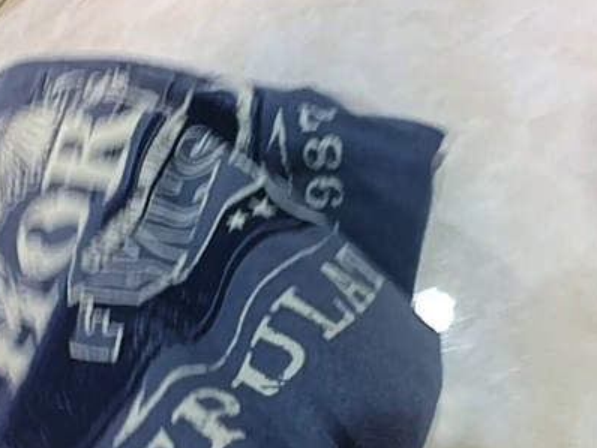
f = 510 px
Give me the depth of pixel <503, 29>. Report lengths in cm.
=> 23.7 cm
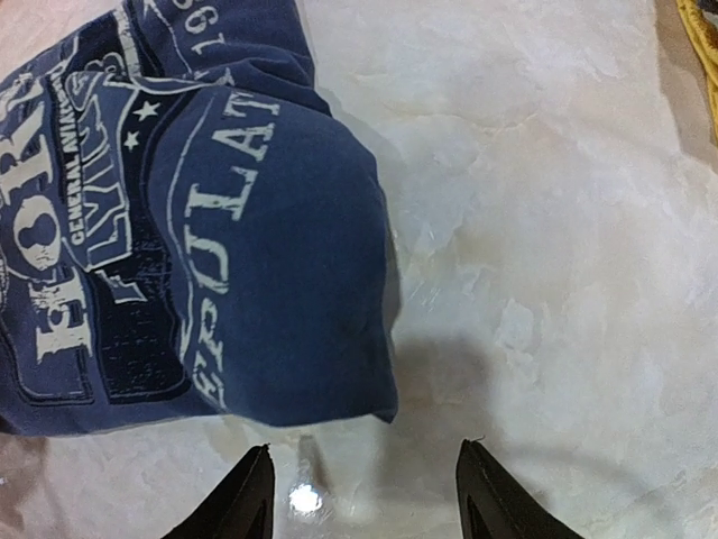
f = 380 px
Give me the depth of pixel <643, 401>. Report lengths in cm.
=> 11.5 cm
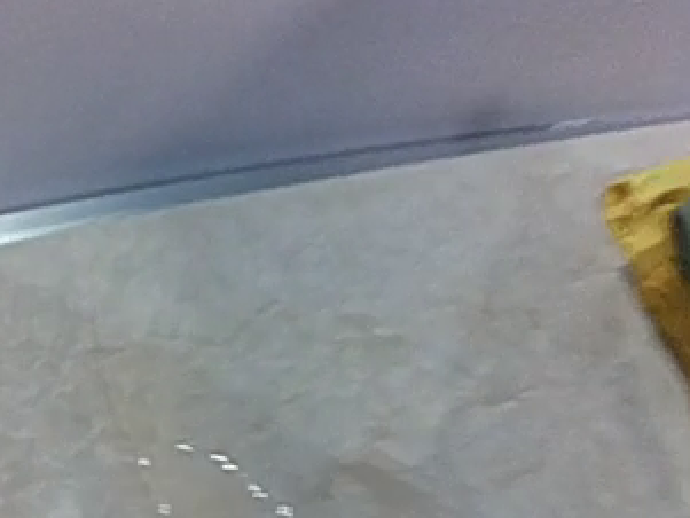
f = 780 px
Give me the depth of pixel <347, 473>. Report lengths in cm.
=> 40.5 cm
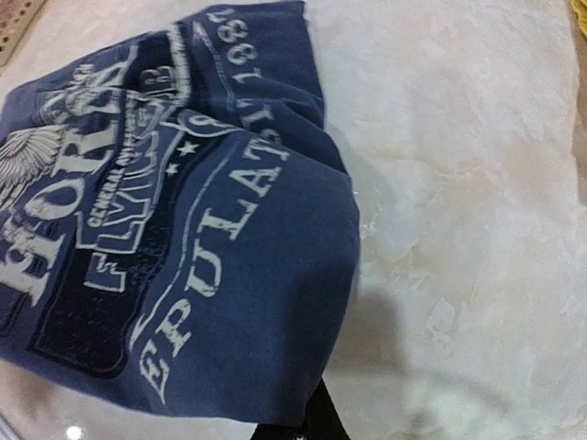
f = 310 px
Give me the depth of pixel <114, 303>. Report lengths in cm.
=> 10.1 cm
